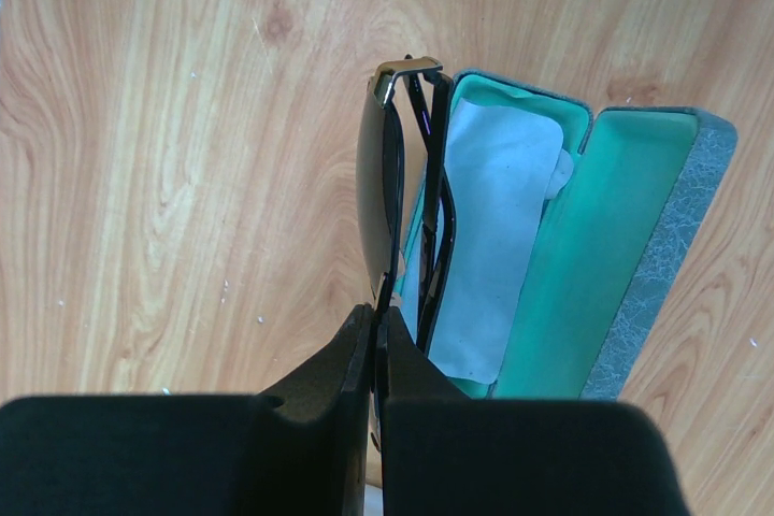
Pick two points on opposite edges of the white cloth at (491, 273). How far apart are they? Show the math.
Actual span ≈ 13.8 cm
Edge pixels: (475, 381), (516, 108)
Apparent span = √((516 - 475)² + (381 - 108)²) = 276 px
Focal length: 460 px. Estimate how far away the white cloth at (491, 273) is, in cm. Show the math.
Depth = focal length × actual span / apparent span = 460 × 13.8 / 276 = 23.0 cm
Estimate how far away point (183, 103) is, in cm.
21.1
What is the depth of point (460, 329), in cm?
23.6
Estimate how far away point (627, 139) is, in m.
0.181
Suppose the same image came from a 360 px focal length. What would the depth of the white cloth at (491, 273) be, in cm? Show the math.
Depth = focal length × actual span / apparent span = 360 × 13.8 / 276 = 18.0 cm
